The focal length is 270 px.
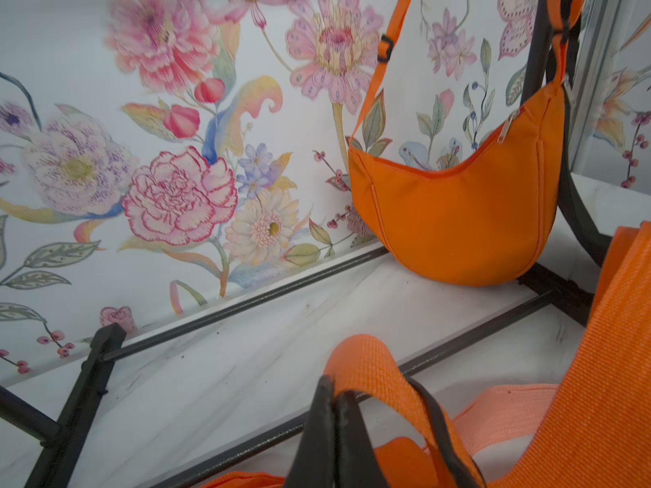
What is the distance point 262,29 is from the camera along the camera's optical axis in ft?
1.127

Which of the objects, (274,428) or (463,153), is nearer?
(274,428)

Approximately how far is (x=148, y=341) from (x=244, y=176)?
25.2 cm

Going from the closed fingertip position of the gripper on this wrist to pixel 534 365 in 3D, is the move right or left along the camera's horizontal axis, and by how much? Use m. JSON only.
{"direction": "right", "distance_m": 0.209}

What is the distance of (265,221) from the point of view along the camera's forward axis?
0.456 metres

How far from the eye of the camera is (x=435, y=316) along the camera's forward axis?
1.123 feet

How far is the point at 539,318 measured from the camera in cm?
31.0

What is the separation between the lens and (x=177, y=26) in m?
0.319

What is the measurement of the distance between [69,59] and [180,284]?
295 mm

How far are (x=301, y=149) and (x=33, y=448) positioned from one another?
18.19 inches

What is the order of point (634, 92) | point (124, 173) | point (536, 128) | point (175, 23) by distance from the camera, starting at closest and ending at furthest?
point (536, 128) < point (175, 23) < point (124, 173) < point (634, 92)

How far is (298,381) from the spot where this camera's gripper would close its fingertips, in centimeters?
24.0

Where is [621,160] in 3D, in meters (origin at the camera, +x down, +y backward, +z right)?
(-0.151, -0.500, 0.571)

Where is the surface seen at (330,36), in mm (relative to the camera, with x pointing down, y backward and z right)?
(-266, -369, 8)

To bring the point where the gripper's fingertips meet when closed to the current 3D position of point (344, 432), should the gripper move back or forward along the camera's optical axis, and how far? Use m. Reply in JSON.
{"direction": "back", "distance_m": 0.026}

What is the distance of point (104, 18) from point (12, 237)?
10.88 inches

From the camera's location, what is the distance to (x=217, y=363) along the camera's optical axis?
354mm

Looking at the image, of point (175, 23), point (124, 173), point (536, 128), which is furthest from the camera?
point (124, 173)

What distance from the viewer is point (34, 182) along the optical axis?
343 millimetres

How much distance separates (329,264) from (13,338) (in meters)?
0.467

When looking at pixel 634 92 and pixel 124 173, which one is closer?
pixel 124 173

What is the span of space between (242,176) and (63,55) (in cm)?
21.7

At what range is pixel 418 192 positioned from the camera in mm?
371

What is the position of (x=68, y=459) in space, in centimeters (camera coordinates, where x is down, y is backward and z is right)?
(20.3, -29.0, -25.7)

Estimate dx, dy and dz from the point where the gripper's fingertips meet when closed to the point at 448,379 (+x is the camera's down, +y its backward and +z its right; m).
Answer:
(0.082, -0.183, 0.124)

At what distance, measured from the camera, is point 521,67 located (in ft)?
1.553

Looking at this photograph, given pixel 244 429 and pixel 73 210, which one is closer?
pixel 244 429
